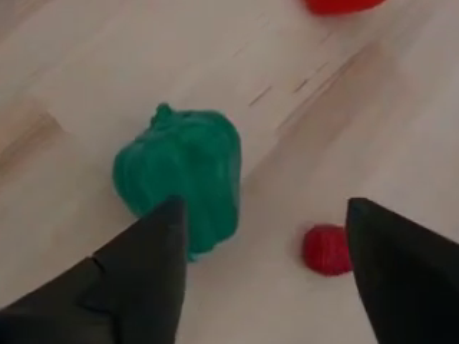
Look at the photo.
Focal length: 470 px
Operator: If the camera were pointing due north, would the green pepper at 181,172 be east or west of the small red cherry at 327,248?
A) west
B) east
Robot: A)
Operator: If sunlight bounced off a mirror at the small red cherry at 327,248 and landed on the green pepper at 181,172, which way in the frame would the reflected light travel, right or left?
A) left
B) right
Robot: A)
